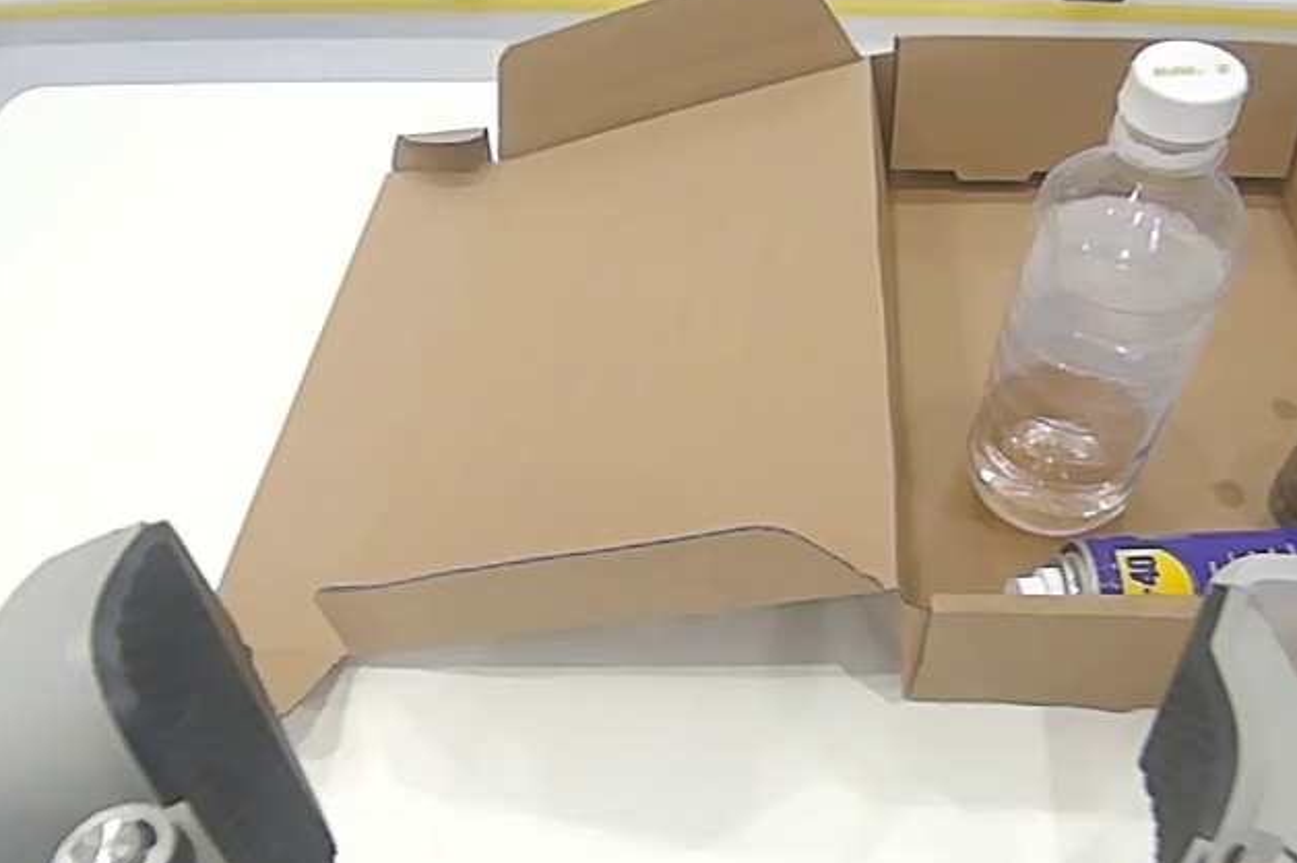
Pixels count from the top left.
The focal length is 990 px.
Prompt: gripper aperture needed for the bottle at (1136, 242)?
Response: 5.8 centimeters.

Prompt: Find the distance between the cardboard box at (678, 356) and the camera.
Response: 40.2 centimeters.

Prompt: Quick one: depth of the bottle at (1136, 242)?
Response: 28.2 centimeters.

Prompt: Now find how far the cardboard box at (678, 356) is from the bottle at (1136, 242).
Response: 18.1 centimeters.

